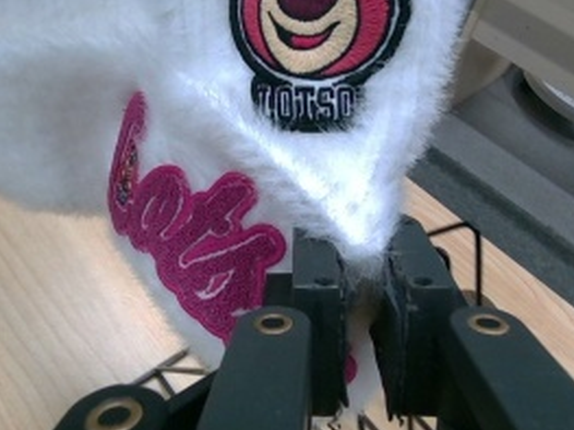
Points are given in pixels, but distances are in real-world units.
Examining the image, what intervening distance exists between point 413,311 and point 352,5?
5.8cm

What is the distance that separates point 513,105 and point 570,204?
0.482 meters

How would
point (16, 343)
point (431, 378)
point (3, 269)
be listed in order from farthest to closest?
1. point (3, 269)
2. point (16, 343)
3. point (431, 378)

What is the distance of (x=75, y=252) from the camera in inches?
15.12

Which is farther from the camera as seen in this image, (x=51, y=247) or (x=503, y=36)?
(x=503, y=36)

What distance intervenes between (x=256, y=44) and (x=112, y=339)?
0.299 meters

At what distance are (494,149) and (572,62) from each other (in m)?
0.407

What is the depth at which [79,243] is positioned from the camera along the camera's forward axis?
1.277 ft

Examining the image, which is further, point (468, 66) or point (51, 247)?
point (468, 66)

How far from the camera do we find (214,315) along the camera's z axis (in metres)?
0.107

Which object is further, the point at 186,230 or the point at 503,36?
the point at 503,36

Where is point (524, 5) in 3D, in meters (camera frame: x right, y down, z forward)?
(0.617, -0.543, 1.192)

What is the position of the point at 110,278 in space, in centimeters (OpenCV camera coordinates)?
(-13.5, 4.9, 37.3)

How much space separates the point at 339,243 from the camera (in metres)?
0.093

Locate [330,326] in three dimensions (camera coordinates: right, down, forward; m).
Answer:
(0.007, 0.018, 0.077)

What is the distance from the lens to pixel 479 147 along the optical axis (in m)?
1.524

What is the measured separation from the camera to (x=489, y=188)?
4.596 ft

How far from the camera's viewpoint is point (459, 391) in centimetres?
6.8

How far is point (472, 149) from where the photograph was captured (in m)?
1.513

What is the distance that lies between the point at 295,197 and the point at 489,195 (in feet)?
4.667

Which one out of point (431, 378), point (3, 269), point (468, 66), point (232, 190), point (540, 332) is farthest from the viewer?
point (468, 66)

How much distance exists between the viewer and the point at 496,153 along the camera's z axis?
1.515m

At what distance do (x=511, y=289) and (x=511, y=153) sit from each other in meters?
1.257
